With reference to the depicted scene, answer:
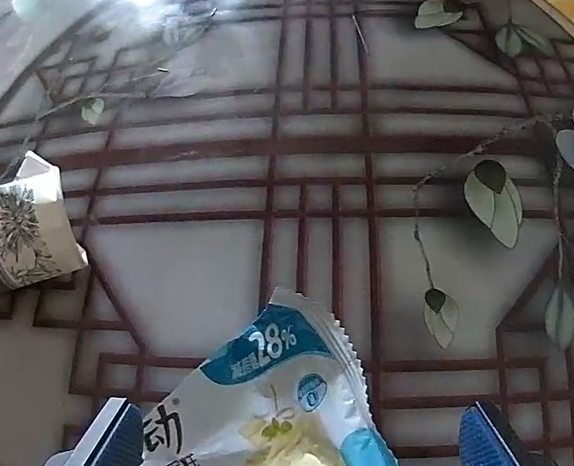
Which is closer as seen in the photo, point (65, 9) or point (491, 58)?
point (491, 58)

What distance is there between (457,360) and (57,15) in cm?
36.0

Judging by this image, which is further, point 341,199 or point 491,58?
point 491,58

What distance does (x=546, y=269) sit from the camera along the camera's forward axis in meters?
0.181

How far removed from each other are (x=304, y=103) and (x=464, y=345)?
139 mm

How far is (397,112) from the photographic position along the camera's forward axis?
9.02 inches

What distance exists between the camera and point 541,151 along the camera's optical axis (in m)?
0.210

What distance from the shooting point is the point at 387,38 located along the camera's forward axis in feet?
0.842

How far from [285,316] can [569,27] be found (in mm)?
255

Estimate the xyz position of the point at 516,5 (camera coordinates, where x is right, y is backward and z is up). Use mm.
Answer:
(147, -267, 151)

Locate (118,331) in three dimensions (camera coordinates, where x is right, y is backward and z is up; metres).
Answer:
(-0.070, -0.190, -0.040)

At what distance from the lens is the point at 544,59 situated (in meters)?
0.241

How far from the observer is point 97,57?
0.282m

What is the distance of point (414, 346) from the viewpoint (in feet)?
0.569

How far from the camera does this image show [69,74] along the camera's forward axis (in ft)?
0.915

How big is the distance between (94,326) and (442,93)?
199 mm

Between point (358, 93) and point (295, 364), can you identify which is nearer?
point (295, 364)

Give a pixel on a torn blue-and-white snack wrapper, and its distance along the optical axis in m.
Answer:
(274, 447), 0.152 m
